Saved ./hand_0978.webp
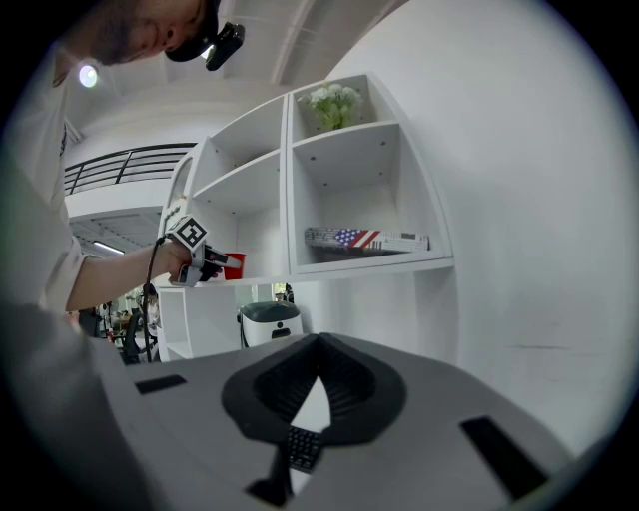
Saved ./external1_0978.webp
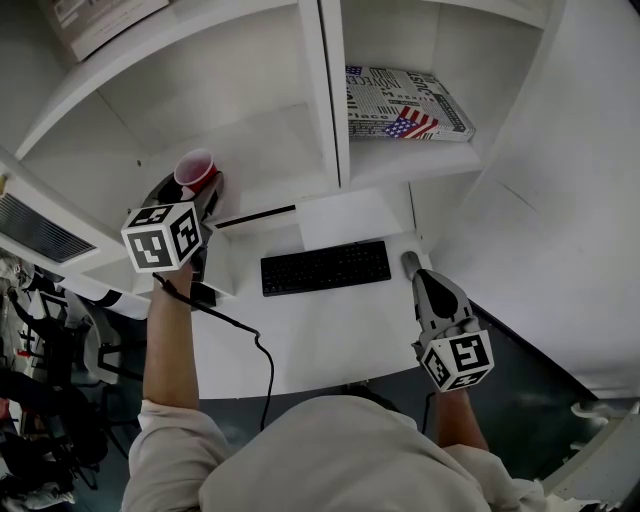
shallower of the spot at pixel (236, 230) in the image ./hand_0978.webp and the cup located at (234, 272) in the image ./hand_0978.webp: the cup located at (234, 272) in the image ./hand_0978.webp
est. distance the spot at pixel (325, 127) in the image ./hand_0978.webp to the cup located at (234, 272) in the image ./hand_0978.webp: 54.7 centimeters
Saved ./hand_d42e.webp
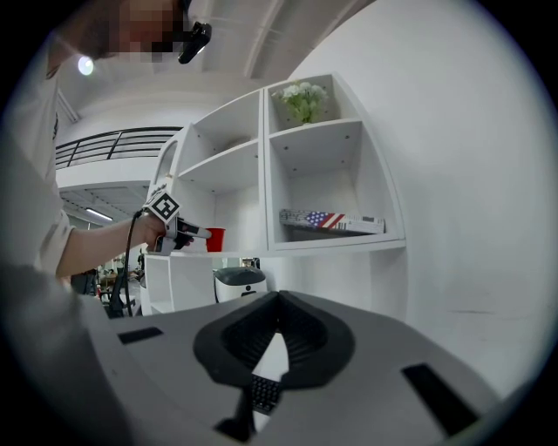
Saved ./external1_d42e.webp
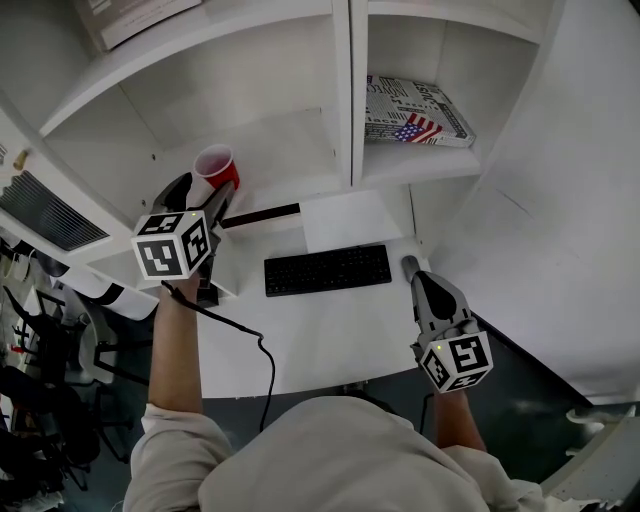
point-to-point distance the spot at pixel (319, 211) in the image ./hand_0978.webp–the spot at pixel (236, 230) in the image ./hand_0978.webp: 42.2 centimeters
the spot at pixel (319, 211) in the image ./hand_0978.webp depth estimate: 48.9 centimeters
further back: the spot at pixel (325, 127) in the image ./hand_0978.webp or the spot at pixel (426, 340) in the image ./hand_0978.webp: the spot at pixel (325, 127) in the image ./hand_0978.webp
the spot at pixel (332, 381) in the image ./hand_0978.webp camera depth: 8.4 centimeters
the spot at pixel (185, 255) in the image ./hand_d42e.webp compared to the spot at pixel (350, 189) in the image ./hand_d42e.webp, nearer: the spot at pixel (185, 255) in the image ./hand_d42e.webp
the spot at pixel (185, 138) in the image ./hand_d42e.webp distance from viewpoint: 48.1 centimeters
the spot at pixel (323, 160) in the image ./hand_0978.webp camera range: 37.1 centimeters
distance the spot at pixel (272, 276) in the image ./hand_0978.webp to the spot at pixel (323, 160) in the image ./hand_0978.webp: 33.2 centimeters
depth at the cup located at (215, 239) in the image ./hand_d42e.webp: 39.4 centimeters
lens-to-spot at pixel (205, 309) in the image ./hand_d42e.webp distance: 6.7 centimeters
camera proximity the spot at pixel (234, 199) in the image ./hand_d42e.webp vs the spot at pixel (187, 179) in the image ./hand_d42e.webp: the spot at pixel (187, 179) in the image ./hand_d42e.webp
